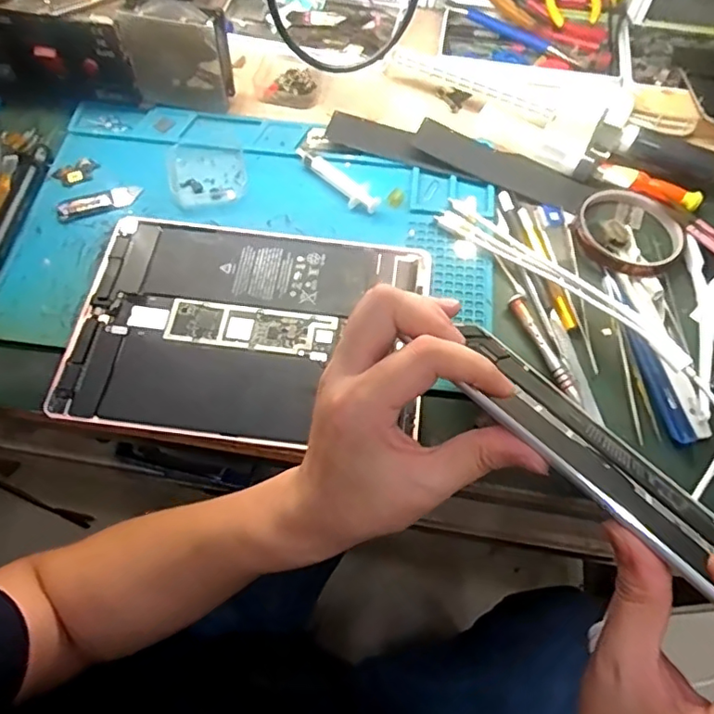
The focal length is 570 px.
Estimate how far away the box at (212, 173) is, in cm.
48.3
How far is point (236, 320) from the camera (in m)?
0.411
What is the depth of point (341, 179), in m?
0.478
